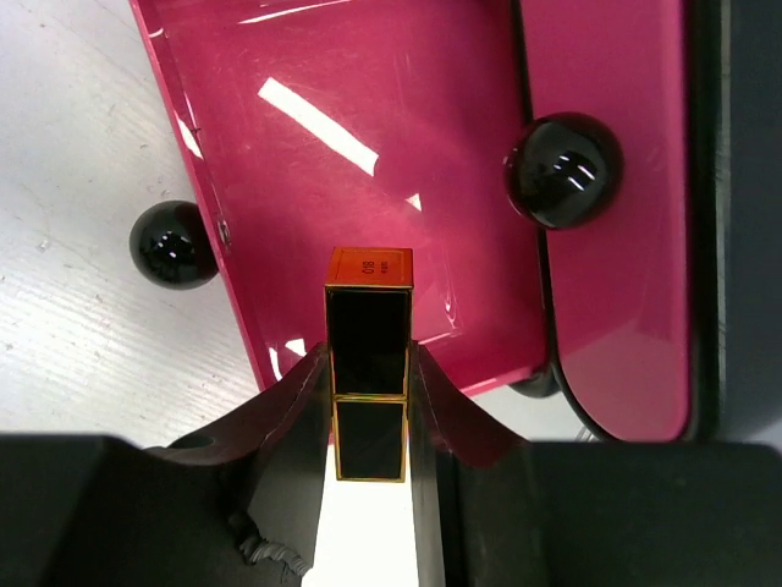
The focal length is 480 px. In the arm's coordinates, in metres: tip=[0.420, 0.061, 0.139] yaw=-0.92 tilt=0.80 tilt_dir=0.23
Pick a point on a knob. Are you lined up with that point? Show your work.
Knob: at (566, 164)
Going straight down, the gripper lands at: (371, 354)
Error right in the picture ~ 0.038 m
Error up in the picture ~ 0.055 m
Picture right, in the arm's axes = (cos(yaw), sin(yaw)) = (cos(-0.92), sin(-0.92)) = (0.606, -0.796)
Picture up, in the arm's axes = (-sin(yaw), cos(yaw)) = (0.796, 0.606)
Move = error right * picture right + error up * picture up = 0.038 * (0.606, -0.796) + 0.055 * (0.796, 0.606) = (0.067, 0.003) m
New position = tip + move = (0.420, 0.061) + (0.067, 0.003) = (0.487, 0.064) m
Length of the move = sqrt(0.067**2 + 0.003**2) = 0.067 m
Lined up (within 0.02 m)? 0.067 >= 0.02, so no
